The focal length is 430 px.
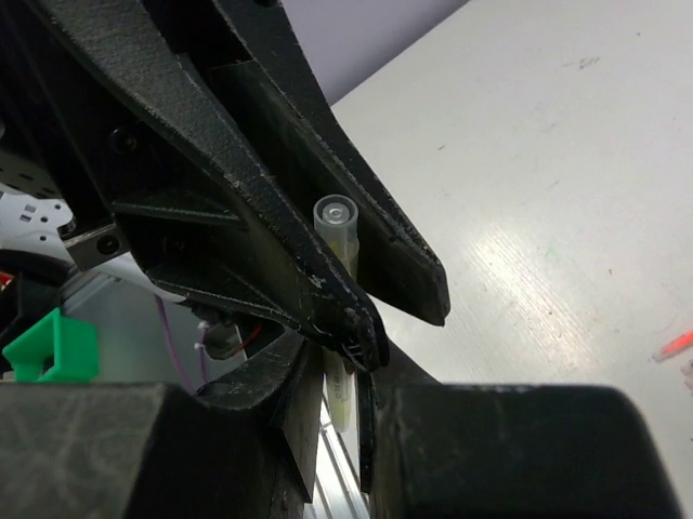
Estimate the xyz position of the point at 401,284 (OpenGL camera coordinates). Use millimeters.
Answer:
(9, -5, -83)

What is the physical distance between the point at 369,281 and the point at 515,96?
0.592 meters

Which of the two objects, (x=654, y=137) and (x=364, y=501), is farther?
(x=654, y=137)

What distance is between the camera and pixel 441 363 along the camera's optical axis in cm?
49.1

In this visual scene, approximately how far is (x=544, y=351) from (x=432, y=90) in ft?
1.397

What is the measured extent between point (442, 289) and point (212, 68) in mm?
67

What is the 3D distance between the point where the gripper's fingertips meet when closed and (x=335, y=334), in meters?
0.066

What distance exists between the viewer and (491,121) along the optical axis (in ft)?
1.935

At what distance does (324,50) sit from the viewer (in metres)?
0.693

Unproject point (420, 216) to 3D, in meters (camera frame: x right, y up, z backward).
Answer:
(0.089, 0.055, -0.580)

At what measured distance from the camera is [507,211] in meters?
0.527

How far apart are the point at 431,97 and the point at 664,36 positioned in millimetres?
300

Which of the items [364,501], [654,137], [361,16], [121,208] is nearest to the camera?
[364,501]

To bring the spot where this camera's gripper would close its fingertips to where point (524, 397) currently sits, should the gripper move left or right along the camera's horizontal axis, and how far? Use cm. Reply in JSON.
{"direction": "right", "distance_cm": 1.9}

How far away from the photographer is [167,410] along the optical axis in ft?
0.107

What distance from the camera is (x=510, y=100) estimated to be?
58.9 cm

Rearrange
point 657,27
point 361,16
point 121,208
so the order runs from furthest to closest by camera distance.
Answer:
point 361,16 > point 657,27 > point 121,208

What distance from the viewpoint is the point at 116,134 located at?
0.103 metres

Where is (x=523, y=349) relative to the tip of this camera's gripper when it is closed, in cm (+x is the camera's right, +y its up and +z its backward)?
(18.8, -8.2, -30.9)

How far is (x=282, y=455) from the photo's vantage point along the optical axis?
5.4 cm

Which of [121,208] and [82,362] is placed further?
[82,362]

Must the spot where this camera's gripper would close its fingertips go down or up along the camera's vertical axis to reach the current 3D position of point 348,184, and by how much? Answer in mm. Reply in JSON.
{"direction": "up", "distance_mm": 32}

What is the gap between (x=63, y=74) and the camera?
0.094 m

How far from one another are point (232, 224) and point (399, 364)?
0.147 ft

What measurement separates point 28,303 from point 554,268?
35.47 inches

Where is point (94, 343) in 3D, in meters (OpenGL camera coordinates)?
(-0.469, -0.155, -0.758)

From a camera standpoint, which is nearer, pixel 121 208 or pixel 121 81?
pixel 121 81
